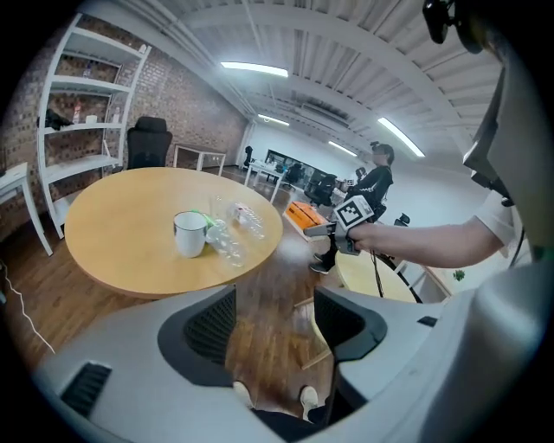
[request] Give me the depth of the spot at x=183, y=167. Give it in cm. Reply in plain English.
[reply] The camera depth at the spot at x=183, y=167 is 290 centimeters.
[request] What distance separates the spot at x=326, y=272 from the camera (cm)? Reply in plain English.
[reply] Judging by eye, the spot at x=326, y=272 is 154 centimeters from the camera.
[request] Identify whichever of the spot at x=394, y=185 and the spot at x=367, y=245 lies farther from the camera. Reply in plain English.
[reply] Depth comparison of the spot at x=394, y=185 and the spot at x=367, y=245: the farther is the spot at x=394, y=185.
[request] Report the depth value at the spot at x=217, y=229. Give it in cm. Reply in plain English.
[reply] Judging by eye, the spot at x=217, y=229 is 35 centimeters from the camera.
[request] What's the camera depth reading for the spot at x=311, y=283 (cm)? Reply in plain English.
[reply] From where the picture was taken, the spot at x=311, y=283 is about 133 centimeters away.
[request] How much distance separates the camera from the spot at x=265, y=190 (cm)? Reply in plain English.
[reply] In this image, the depth of the spot at x=265, y=190 is roughly 396 centimeters.
